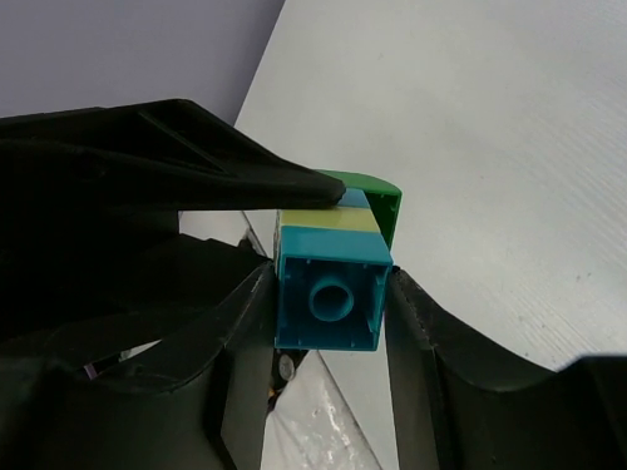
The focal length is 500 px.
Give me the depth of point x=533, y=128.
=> 35.1 centimeters.
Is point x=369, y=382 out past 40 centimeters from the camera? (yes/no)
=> Yes.
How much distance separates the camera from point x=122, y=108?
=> 17.1 centimeters.
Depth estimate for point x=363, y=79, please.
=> 50.3 centimeters.
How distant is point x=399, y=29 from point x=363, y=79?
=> 6.3 centimeters.
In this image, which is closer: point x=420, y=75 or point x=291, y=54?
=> Point x=420, y=75.
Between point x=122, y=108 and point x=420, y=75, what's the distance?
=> 33.1 centimeters.
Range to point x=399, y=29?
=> 46.3 centimeters.
